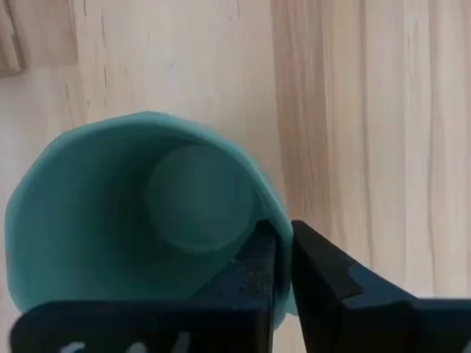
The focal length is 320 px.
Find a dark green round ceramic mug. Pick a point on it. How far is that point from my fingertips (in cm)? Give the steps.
Where the fingertips would meet: at (285, 232), depth ≈ 10.9 cm
Dark green round ceramic mug: at (142, 197), depth ≈ 18.0 cm
Ahead = object depth - fingertip depth = 18.0 - 10.9 = 7.1 cm
Right of the fingertips ≈ -7.4 cm
Down from the fingertips ≈ -0.8 cm
Distance = √(ahead² + right² + down²) = √(7.1² + (-7.4)² + (-0.8)²) = 10.3 cm
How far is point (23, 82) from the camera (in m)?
0.178
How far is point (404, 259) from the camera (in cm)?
19.8
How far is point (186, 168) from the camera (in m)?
0.184
